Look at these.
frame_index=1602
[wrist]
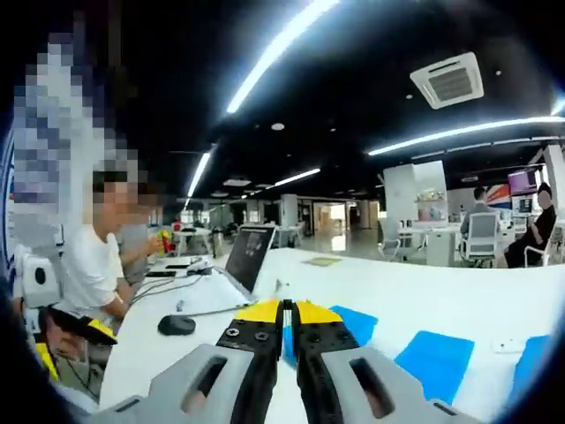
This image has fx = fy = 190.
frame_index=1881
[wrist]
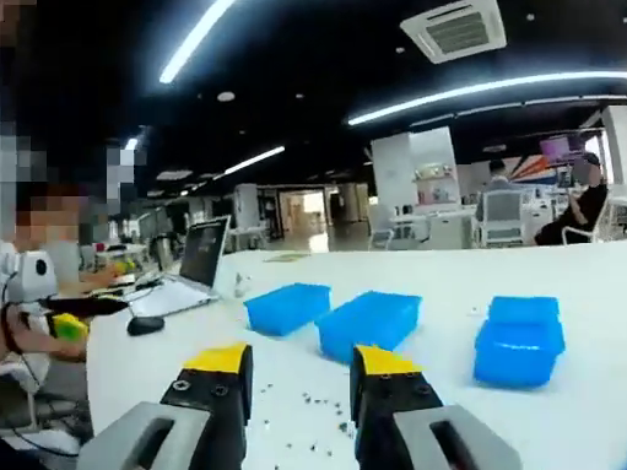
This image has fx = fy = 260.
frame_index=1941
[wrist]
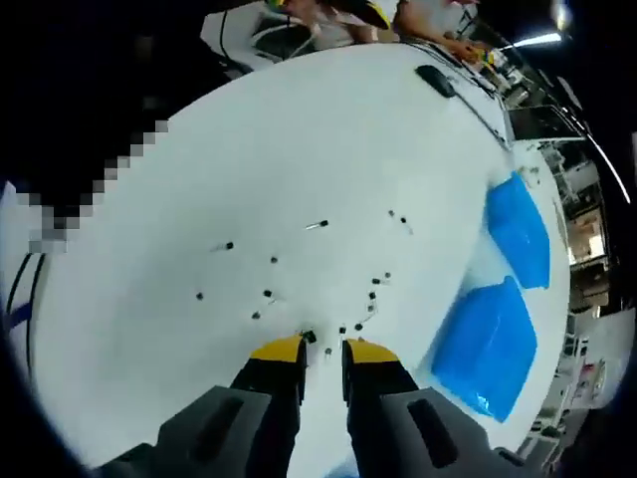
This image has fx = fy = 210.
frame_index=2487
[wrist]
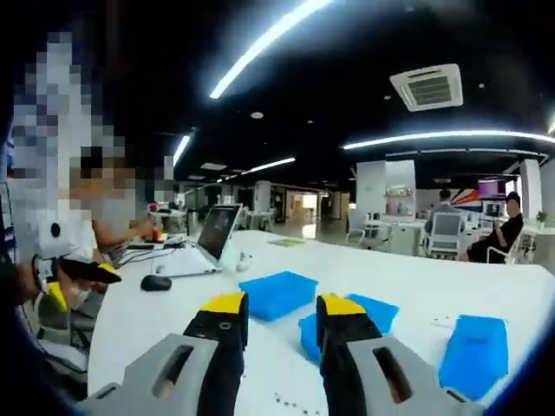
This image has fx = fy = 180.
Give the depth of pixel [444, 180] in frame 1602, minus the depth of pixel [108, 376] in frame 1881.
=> 2.41 m
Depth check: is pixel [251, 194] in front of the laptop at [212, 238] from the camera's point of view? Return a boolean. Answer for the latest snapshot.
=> false
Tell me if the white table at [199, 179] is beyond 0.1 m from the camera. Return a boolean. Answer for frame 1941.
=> true
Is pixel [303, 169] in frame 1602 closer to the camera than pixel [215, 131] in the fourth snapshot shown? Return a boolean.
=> false
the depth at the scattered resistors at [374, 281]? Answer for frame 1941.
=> around 0.16 m
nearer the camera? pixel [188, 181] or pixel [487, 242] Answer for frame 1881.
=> pixel [487, 242]
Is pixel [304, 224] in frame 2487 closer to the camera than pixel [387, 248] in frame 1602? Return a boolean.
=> false
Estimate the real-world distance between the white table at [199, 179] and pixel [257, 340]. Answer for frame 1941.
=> around 0.13 m
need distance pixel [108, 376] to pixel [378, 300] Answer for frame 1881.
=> around 0.51 m
